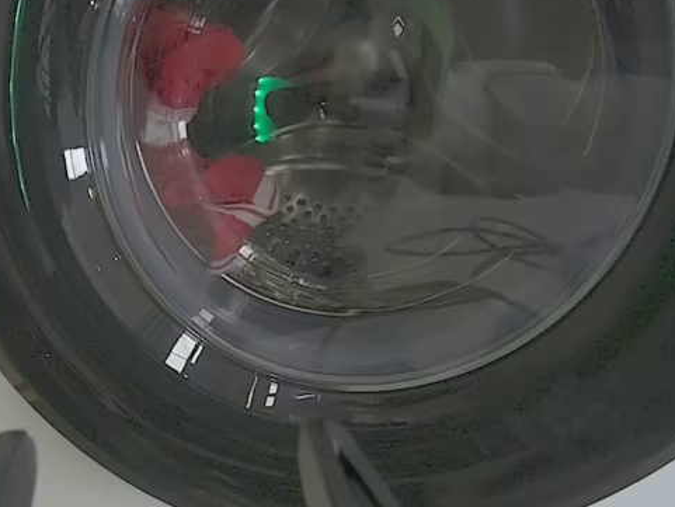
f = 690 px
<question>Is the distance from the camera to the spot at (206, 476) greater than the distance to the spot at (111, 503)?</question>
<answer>no</answer>
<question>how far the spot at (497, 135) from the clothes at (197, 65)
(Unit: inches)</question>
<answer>around 7.3 in</answer>
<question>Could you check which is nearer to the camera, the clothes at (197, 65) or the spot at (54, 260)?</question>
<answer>the spot at (54, 260)</answer>
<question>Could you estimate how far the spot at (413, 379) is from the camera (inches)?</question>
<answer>around 16.1 in</answer>
